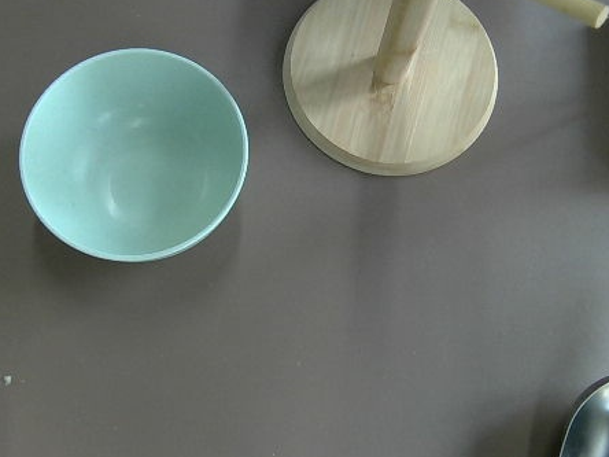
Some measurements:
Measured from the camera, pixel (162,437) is 38.5 cm away.
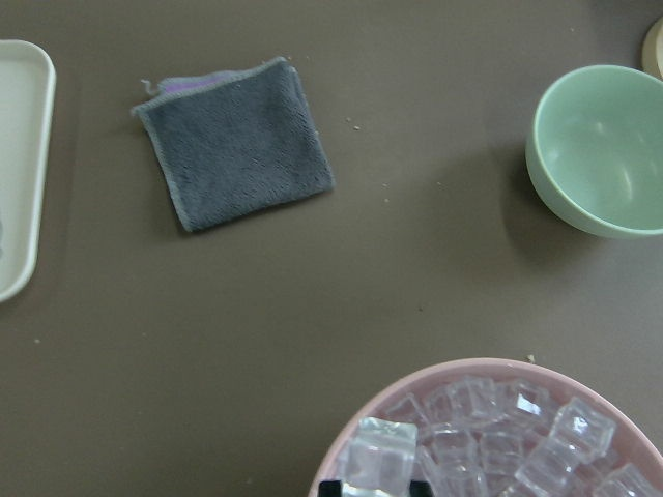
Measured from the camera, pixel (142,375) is 33.4 cm away.
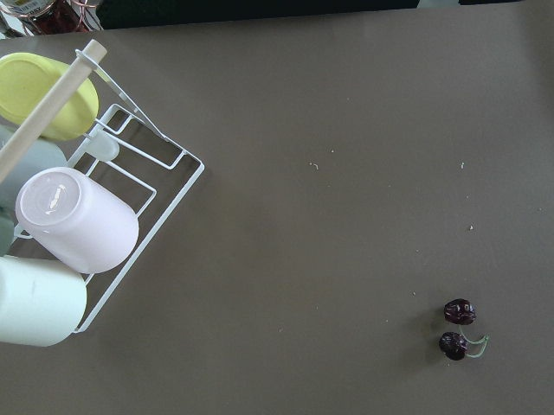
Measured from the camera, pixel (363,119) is 46.8 cm away.
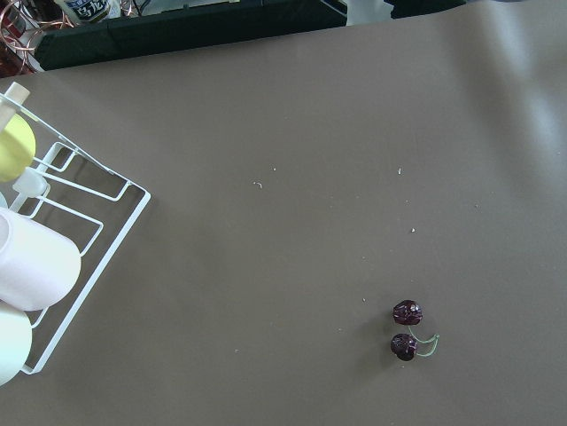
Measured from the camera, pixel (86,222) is 47.4 cm away.
